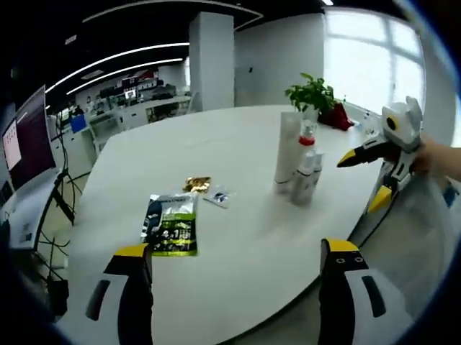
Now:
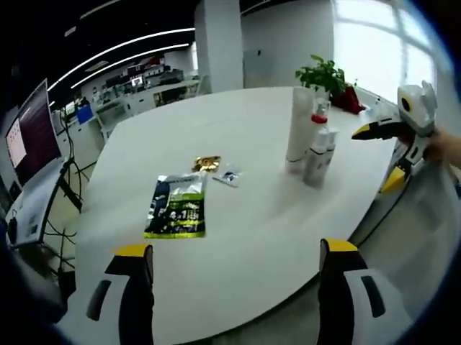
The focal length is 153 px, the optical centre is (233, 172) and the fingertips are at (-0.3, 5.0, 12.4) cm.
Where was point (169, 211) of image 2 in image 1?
[162, 230]
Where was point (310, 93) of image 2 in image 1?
[297, 116]
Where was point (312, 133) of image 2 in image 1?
[299, 155]
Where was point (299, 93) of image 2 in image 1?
[287, 118]
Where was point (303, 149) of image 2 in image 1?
[291, 170]
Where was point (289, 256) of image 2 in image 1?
[280, 272]
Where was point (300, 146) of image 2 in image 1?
[287, 168]
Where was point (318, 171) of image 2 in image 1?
[305, 191]
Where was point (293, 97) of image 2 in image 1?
[281, 121]
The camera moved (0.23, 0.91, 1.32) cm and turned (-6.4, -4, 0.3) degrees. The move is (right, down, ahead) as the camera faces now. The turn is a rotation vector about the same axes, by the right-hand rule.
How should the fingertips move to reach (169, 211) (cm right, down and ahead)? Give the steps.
Match in image 1: (162, 230)
Lens distortion: too large to triangulate
Depth by eye ≈ 26.6 cm
Right of the camera ≈ -12.2 cm
Down from the camera ≈ 7.4 cm
From the fingertips = (right, down, depth) - fingertips = (-12.2, 7.4, 26.6) - (-0.3, 5.0, 12.4) = (-11.9, 2.4, 14.2) cm
If I closed now, would that point be between the fingertips? no
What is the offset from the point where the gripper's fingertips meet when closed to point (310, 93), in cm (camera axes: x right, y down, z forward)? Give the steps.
Match in image 1: (297, 116)
Lens distortion: too large to triangulate
Depth by eye ≈ 23.0 cm
Right of the camera ≈ 14.1 cm
Down from the camera ≈ -14.7 cm
From the fingertips = (right, down, depth) - fingertips = (14.1, -14.7, 23.0) - (-0.3, 5.0, 12.4) = (14.4, -19.7, 10.6) cm
If I closed now, would that point be between the fingertips? no
